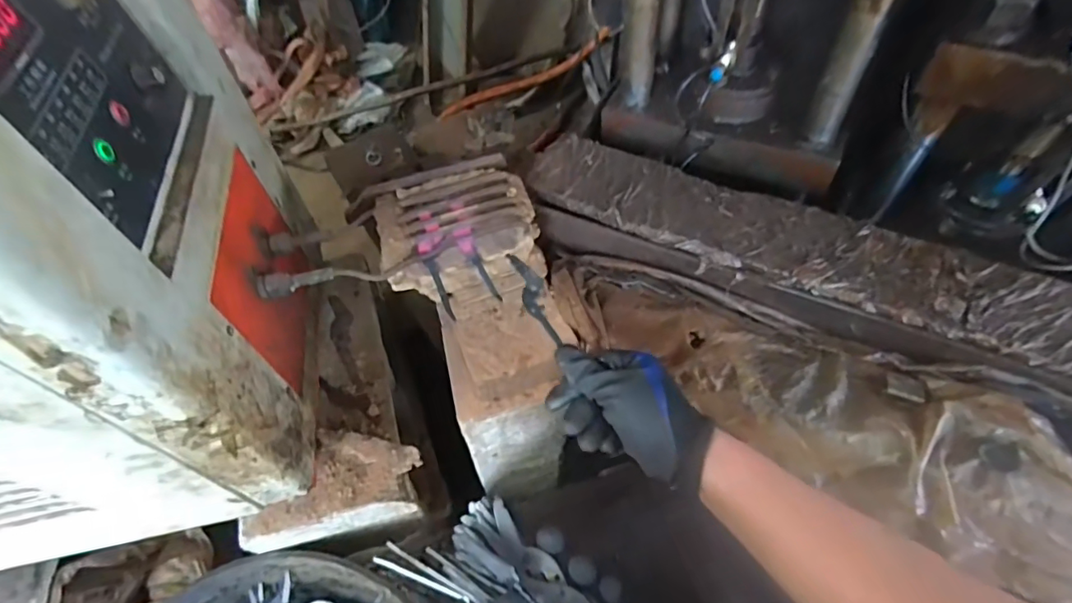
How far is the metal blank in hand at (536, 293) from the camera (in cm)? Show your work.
Edge pixels: (507, 254), (562, 346)
Physical span ≈ 10.3 cm
Apparent span = √((562 - 507)² + (346 - 254)²) = 107 px
Focal length ≈ 520 px
Distance = focal length × physical span / apparent span = 520 × 10.3 / 107 = 50.1 cm
